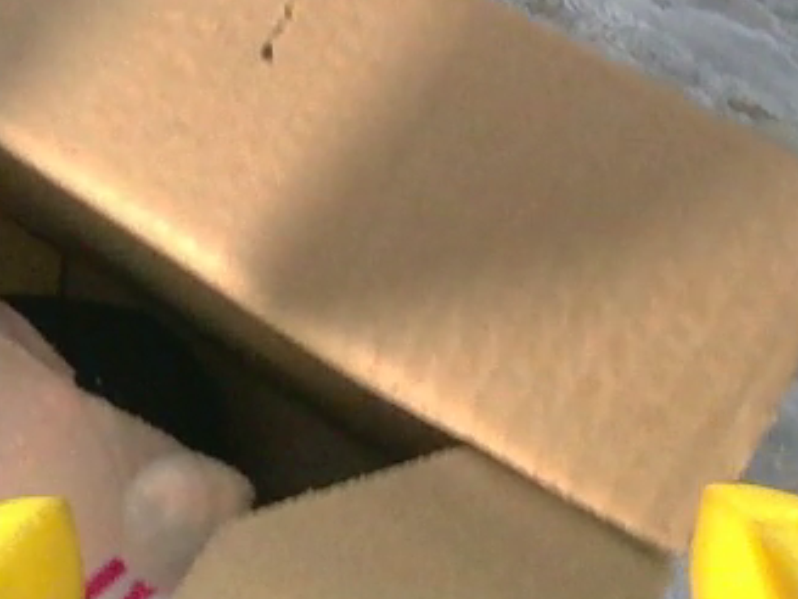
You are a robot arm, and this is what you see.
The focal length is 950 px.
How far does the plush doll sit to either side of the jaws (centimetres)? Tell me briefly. Something like 7.3 cm to the left.
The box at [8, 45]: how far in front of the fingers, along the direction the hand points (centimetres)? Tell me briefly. About 10.8 cm.
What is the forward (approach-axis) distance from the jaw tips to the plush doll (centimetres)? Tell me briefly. About 11.1 cm, forward only.
